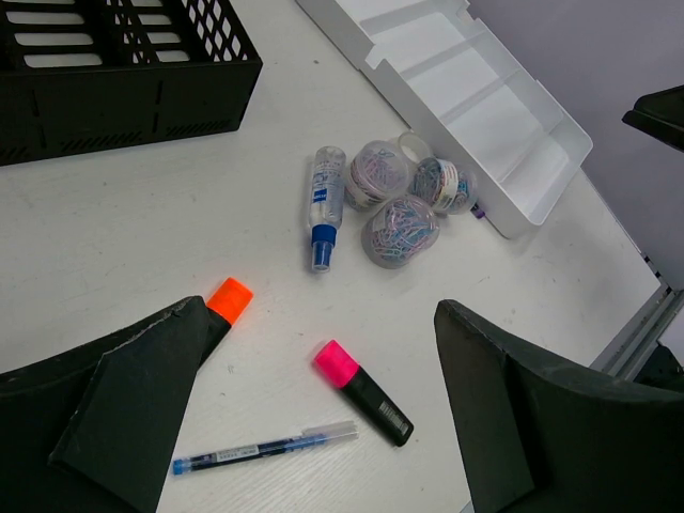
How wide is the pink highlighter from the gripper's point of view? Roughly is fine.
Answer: 1 in
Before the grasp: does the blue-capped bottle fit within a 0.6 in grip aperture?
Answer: Nope
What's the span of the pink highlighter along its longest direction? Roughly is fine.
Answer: 4 in
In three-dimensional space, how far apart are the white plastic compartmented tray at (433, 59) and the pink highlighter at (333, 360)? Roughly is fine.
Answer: 18 in
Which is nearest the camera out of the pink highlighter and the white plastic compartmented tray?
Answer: The pink highlighter
